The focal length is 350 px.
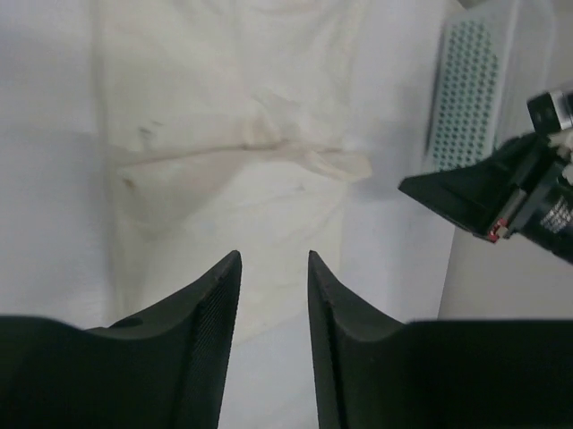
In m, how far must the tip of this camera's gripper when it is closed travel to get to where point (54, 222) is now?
0.146

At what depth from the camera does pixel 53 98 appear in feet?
0.642

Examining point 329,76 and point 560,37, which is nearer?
point 329,76

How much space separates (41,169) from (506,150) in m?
0.359

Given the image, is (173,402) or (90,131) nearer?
(173,402)

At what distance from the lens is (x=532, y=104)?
33.8cm

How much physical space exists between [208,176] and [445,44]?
0.450 meters

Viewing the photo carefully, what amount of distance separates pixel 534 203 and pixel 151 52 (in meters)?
0.321

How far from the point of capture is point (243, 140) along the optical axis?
0.297 meters

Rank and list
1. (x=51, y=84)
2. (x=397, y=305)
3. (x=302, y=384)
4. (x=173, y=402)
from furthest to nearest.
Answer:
(x=397, y=305)
(x=302, y=384)
(x=51, y=84)
(x=173, y=402)

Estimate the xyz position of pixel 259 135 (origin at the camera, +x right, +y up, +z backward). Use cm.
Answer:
(-2.4, 7.2, -30.8)

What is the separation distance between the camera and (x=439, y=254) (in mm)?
717

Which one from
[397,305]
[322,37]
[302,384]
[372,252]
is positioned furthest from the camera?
[397,305]

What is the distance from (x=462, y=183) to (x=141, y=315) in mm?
320

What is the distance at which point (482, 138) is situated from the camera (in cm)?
48.1

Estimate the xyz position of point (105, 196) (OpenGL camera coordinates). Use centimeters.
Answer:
(-11.7, 1.4, -22.6)

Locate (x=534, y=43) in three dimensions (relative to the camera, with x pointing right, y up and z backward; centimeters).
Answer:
(44.3, 31.1, -62.0)

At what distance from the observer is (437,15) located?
500mm

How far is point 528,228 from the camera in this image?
12.37 inches

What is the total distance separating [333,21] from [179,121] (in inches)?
7.86

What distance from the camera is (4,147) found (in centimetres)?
18.5

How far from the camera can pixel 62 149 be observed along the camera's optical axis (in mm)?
204

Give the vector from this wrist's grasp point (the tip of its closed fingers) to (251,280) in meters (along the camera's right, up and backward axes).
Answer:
(-0.028, -0.043, -0.185)

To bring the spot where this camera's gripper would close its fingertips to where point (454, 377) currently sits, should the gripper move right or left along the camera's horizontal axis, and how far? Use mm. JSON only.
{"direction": "right", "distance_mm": 21}

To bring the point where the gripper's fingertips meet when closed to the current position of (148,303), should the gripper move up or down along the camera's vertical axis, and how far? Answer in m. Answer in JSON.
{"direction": "down", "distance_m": 0.048}

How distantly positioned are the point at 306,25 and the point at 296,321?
304 millimetres

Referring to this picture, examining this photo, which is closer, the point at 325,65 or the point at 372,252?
the point at 325,65
